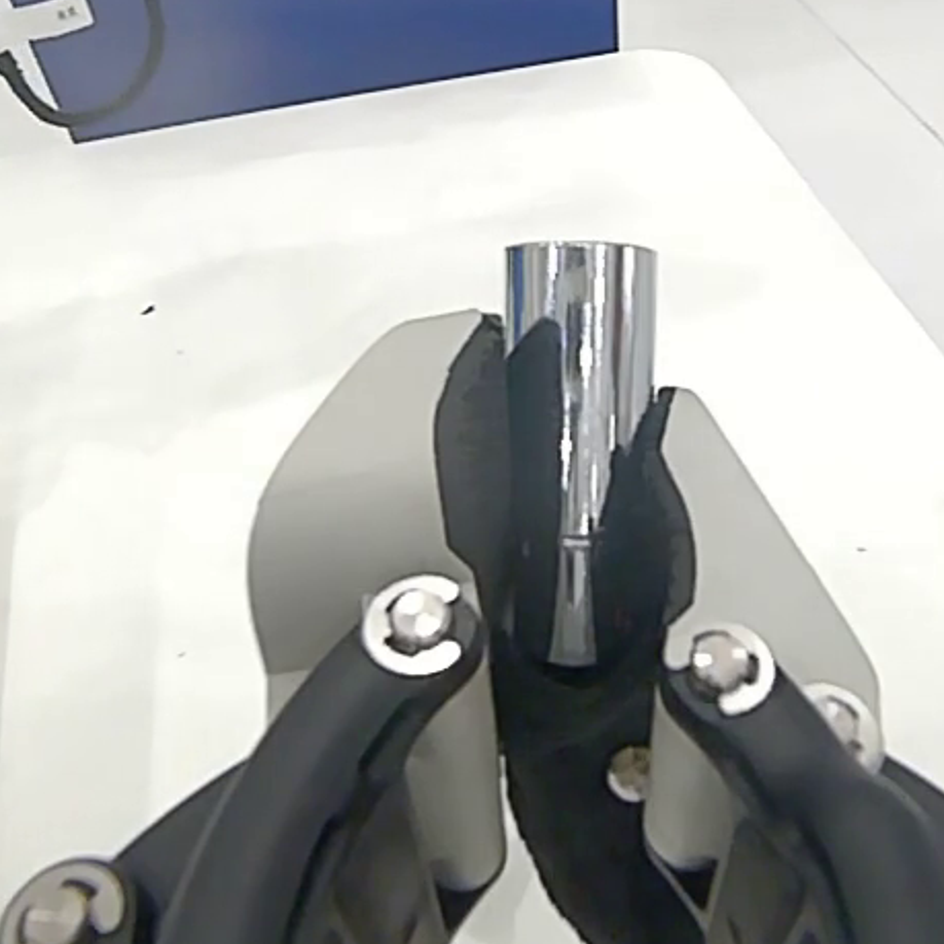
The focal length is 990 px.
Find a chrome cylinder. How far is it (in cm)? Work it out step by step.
Pixel: (578, 305)
Opposite edges: (579, 243), (579, 665)
Span in the image = 665 - 243 = 422 px
Real span ≈ 5.2 cm
Depth = focal length · real span / span in the image = 990 · 5.2 / 422 = 12.2 cm
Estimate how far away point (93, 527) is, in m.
0.40
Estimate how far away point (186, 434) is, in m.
0.43
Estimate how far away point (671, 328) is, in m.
0.47
